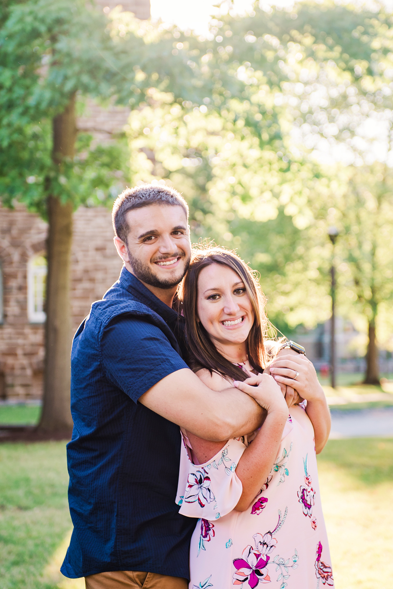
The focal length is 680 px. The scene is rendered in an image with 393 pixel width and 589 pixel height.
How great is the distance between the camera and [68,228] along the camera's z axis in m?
12.6

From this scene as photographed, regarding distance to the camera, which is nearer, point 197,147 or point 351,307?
point 197,147

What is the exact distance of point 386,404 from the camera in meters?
19.5

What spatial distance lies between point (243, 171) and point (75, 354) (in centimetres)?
1084

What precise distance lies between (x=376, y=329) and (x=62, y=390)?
56.3ft

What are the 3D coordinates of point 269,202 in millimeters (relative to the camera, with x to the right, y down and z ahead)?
(1476, -1862, 13638)

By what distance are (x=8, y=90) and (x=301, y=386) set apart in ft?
29.7

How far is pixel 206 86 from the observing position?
32.6ft

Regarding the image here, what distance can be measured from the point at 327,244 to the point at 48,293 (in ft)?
48.6

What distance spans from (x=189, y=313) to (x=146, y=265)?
243 millimetres

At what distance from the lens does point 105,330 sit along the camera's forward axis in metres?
2.31

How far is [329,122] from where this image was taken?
23495 millimetres

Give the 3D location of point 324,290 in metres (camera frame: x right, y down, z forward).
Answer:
(4.98, -0.14, 26.11)

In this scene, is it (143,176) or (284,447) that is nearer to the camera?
(284,447)

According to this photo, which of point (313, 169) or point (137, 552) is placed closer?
point (137, 552)

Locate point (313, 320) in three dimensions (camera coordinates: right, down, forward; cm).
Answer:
(496, 109, 2858)

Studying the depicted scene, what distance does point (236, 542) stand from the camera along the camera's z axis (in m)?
2.35

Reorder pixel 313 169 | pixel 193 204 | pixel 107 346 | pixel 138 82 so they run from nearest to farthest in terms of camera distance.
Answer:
pixel 107 346, pixel 138 82, pixel 313 169, pixel 193 204

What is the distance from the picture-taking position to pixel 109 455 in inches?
92.5

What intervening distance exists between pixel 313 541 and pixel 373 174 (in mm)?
24055

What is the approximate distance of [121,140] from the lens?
12786 mm

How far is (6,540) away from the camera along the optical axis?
6675 mm

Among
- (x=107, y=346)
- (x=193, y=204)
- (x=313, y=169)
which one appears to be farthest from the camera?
(x=193, y=204)
